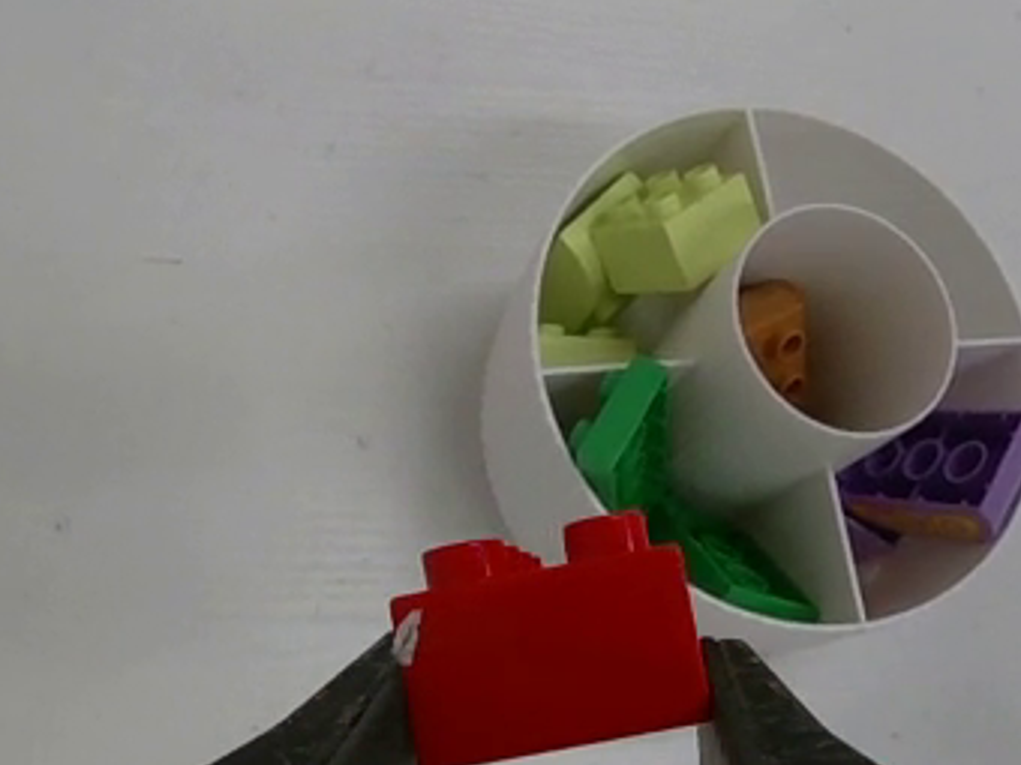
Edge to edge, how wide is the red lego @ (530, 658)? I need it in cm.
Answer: 2.0 centimeters
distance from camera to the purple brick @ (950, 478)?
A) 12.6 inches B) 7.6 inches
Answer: A
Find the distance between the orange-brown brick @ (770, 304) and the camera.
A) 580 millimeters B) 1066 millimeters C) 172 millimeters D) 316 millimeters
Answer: D
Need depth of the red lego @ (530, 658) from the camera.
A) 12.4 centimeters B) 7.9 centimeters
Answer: A
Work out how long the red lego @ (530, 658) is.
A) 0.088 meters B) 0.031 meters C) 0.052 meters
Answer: B
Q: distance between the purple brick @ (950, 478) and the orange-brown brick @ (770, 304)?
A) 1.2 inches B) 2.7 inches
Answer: B
